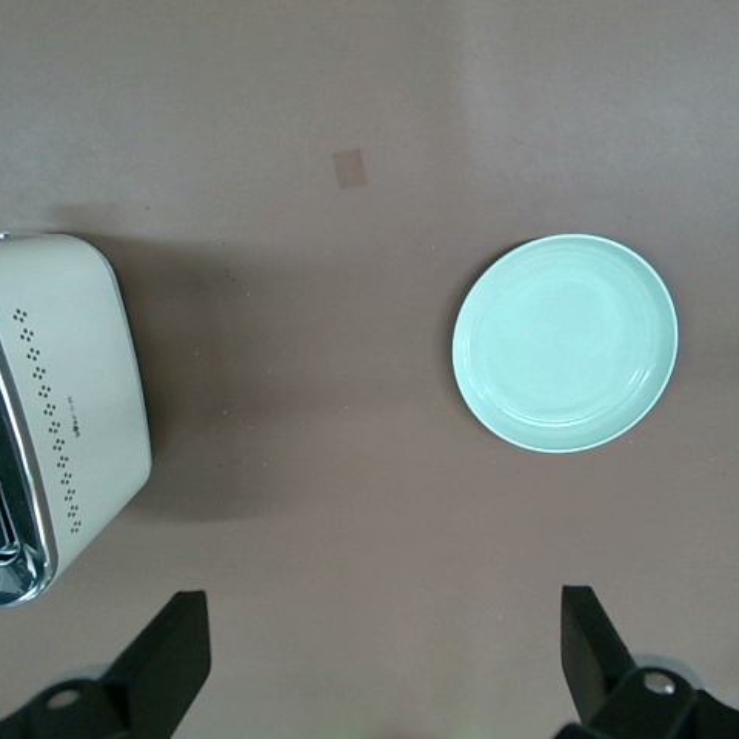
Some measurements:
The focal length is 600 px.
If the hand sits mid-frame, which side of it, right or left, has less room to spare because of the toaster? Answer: left
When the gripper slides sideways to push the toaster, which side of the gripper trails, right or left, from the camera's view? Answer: right
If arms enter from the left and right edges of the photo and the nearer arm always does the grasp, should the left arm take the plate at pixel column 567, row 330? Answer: no
